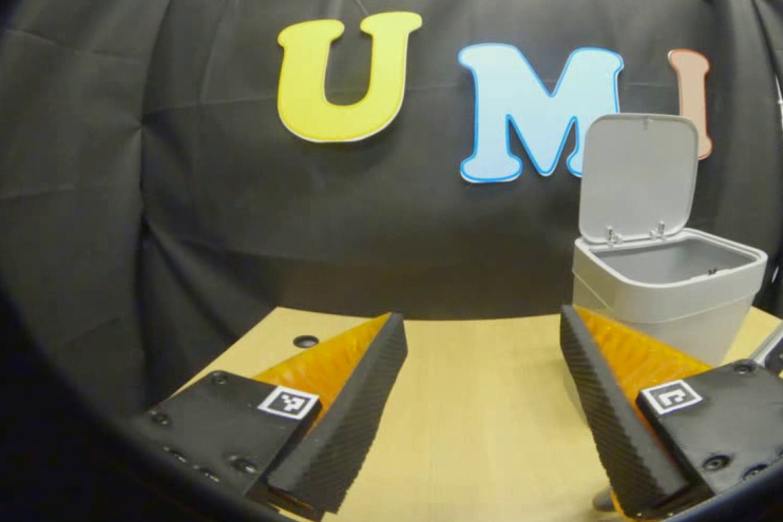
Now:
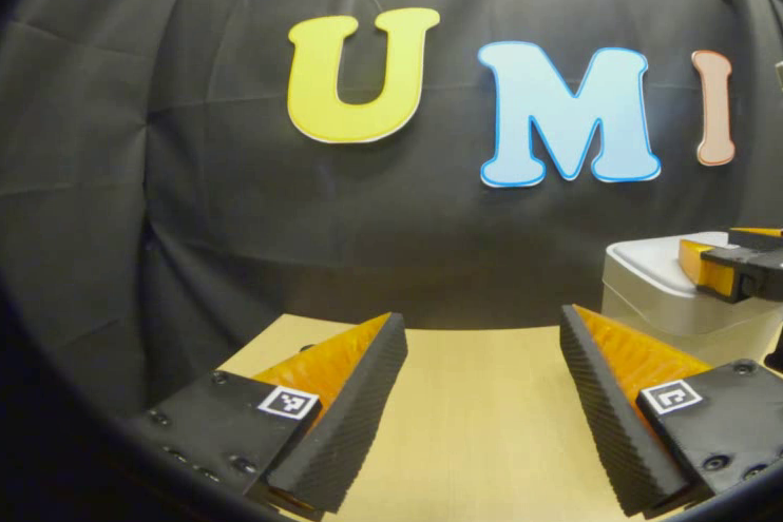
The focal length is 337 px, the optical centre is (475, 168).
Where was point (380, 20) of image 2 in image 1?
[365, 23]
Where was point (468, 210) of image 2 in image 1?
[449, 205]
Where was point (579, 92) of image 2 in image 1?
[556, 91]
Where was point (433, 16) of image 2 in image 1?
[415, 19]
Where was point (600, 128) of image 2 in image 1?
[576, 125]
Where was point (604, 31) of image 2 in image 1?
[581, 31]
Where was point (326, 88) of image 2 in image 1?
[314, 89]
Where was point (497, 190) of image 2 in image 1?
[477, 185]
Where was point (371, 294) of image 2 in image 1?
[360, 287]
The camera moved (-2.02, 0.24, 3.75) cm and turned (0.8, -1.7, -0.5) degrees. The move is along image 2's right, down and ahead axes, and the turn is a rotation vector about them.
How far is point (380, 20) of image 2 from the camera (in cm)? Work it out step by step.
In image 1: (365, 23)
Lens distortion: too large to triangulate
Depth ~ 67.8 cm
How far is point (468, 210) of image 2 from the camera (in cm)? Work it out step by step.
In image 1: (449, 205)
Lens distortion: small
Without the rotation = (449, 205) rotated by (-0.8, 1.7, 0.5) degrees = (459, 210)
Parallax in x = 459 - 468 = -9 px, too small to triangulate
Depth ~ 69.5 cm
